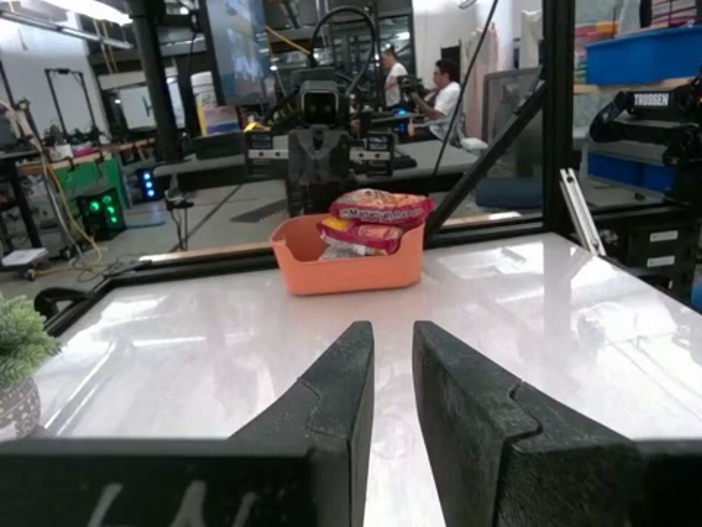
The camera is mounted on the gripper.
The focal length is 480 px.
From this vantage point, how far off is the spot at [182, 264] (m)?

0.821m

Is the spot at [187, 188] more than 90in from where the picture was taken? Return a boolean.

false

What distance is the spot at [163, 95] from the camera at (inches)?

44.4in

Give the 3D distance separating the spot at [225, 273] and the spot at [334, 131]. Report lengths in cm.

32.2cm

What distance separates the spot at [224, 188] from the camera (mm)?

1224mm

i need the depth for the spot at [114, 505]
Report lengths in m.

0.036m

